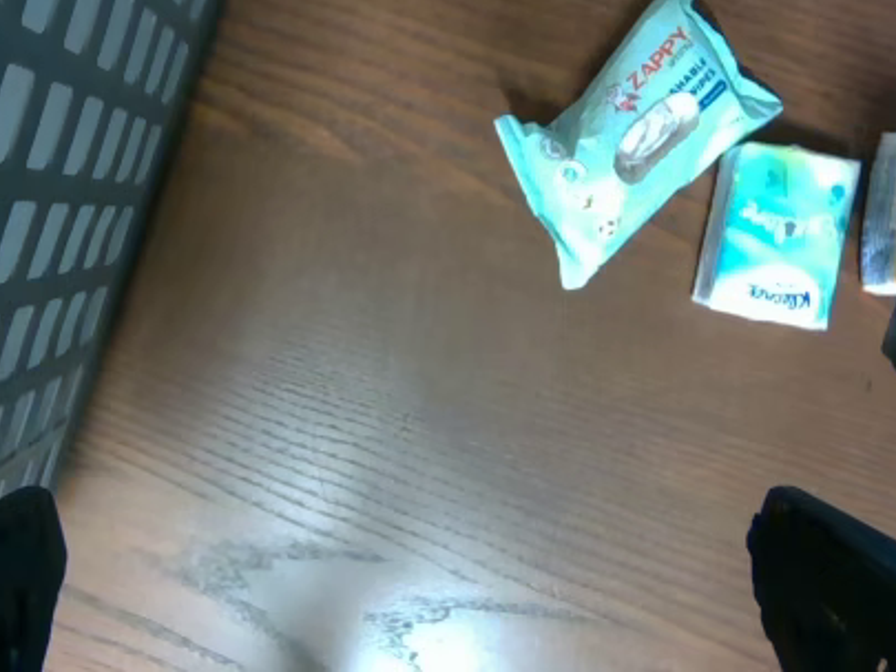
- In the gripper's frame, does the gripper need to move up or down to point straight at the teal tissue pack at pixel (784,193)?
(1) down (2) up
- 1
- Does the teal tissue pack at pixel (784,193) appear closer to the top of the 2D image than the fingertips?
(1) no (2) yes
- 2
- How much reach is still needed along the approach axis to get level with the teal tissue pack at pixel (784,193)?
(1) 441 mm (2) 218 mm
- 2
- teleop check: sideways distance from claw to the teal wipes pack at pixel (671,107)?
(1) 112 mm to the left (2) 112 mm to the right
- 2
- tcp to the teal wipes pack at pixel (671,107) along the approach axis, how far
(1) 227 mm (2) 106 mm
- 1
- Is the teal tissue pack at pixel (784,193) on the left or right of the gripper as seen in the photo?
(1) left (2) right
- 2
